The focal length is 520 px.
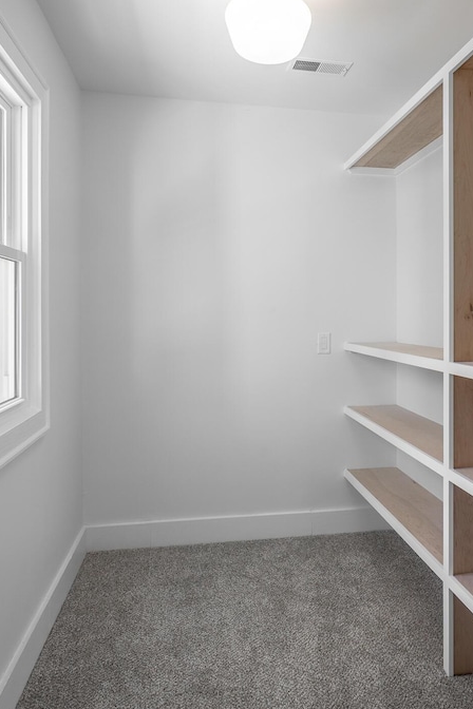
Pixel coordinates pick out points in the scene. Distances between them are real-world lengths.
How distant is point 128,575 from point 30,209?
172cm

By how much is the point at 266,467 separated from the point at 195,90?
208 cm

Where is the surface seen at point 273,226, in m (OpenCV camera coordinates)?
(0.21, -0.72, 2.89)

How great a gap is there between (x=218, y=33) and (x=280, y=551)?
2486 millimetres

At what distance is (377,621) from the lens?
2.12m

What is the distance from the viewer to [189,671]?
74.4 inches

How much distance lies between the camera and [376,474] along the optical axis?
2923mm

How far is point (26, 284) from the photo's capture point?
1.99 metres

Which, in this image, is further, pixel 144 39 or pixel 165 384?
pixel 165 384

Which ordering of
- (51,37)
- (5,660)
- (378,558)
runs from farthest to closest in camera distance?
(378,558) → (51,37) → (5,660)

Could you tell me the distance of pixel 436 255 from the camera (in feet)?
8.53

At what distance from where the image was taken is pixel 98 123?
274cm

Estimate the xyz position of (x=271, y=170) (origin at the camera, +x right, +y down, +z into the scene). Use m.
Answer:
(0.20, -1.04, 2.86)

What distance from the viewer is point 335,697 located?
1.72 metres

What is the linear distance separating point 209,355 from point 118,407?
56cm

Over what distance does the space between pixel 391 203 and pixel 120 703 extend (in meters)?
2.67

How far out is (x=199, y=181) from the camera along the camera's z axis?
111 inches

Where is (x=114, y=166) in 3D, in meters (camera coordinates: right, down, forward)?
(-0.64, -1.00, 2.77)

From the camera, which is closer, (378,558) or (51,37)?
(51,37)

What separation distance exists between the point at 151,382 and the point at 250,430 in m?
0.61

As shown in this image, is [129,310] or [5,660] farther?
[129,310]

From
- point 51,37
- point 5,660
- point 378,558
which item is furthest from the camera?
point 378,558

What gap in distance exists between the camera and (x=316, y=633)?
6.79 feet
